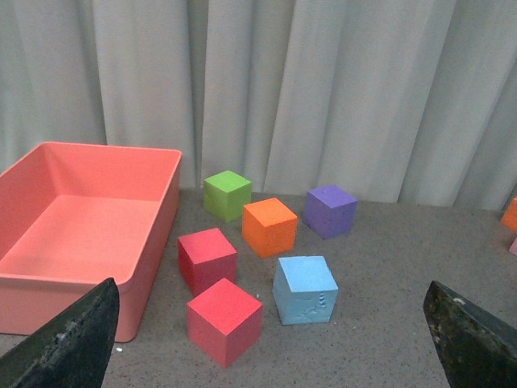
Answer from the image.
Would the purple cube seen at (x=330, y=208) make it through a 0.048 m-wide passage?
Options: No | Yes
No
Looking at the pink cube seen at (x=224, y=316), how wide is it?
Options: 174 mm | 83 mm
83 mm
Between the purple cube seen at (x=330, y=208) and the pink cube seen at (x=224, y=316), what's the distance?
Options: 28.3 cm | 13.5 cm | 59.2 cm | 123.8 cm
28.3 cm
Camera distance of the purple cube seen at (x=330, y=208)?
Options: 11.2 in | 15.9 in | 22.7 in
22.7 in
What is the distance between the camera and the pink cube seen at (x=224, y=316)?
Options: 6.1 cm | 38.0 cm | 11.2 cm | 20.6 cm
38.0 cm
